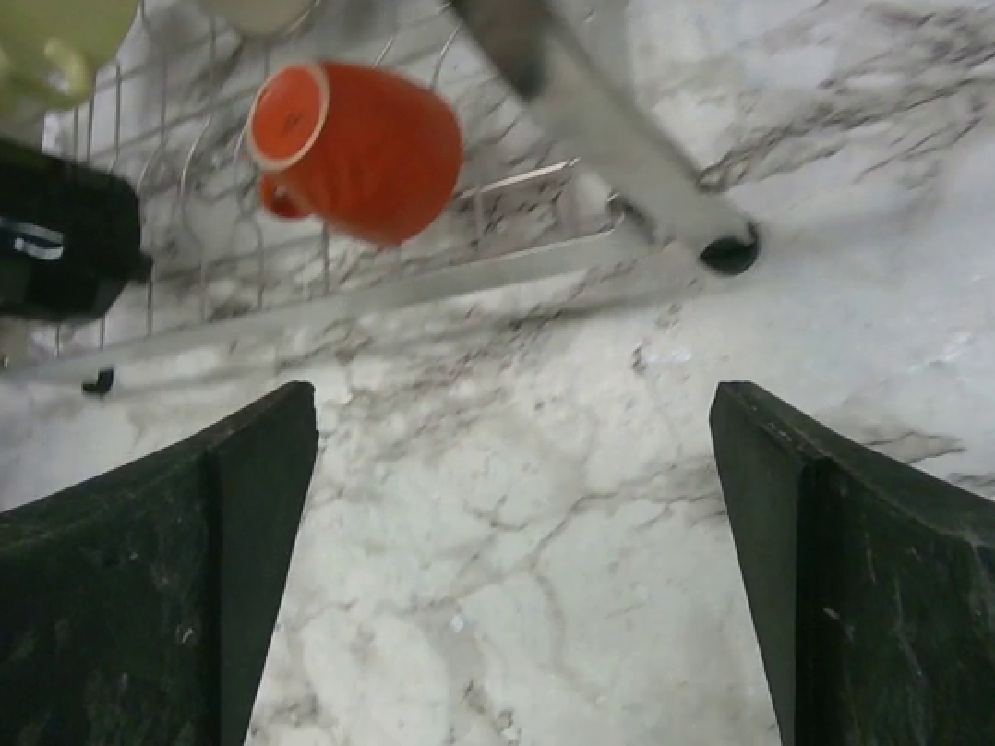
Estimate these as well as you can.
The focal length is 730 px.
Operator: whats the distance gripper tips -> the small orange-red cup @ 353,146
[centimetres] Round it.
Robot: 12cm
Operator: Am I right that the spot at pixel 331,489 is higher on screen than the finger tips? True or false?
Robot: false
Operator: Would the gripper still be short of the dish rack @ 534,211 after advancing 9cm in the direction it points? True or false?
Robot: true
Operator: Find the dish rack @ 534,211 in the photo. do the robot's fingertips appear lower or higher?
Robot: lower
